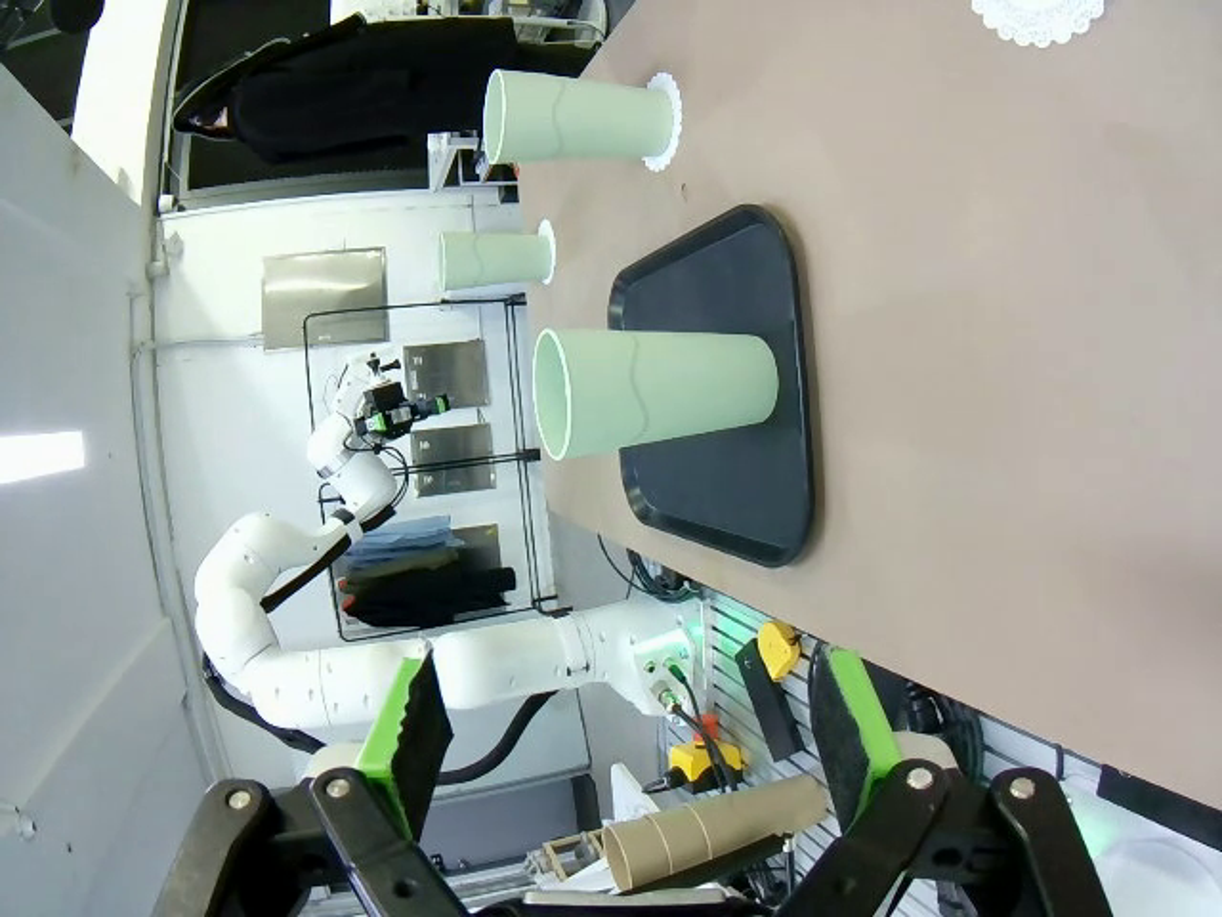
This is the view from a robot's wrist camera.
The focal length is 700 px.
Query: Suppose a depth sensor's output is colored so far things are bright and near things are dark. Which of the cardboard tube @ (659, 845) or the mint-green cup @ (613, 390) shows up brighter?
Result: the cardboard tube
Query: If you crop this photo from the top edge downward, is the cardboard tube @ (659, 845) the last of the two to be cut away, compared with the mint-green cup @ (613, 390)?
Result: yes
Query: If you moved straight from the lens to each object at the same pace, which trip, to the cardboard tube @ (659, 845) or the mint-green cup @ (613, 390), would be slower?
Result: the cardboard tube
